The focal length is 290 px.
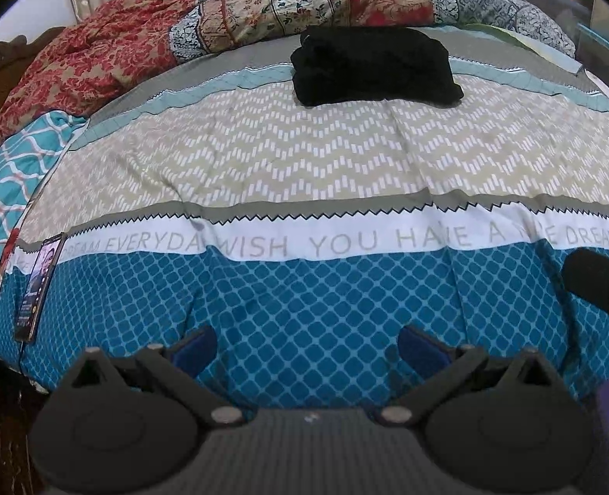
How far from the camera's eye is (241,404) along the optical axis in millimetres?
154

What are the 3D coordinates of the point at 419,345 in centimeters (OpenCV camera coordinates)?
(5.1, 4.3, 11.6)

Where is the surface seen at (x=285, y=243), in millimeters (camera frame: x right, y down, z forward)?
(-14, -3, 224)

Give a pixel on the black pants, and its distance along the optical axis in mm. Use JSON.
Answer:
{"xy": [372, 67], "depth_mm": 304}

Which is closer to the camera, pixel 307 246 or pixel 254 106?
pixel 307 246

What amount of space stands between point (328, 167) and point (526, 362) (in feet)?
0.778

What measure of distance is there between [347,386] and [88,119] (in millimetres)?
830

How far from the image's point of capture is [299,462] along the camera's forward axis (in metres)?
0.043

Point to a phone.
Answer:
(40, 285)

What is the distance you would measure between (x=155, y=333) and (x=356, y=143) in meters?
0.255

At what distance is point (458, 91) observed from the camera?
0.299 metres

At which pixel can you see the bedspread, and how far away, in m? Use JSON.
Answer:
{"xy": [304, 158], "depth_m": 0.282}

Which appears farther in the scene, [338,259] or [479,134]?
[479,134]

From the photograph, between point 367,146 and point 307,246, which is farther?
point 367,146

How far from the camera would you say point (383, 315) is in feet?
0.568

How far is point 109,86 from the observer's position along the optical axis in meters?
0.526

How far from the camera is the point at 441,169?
0.243 metres

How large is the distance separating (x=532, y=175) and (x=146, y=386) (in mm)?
334

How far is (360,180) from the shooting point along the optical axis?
0.822ft

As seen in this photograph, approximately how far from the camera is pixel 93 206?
0.302 meters
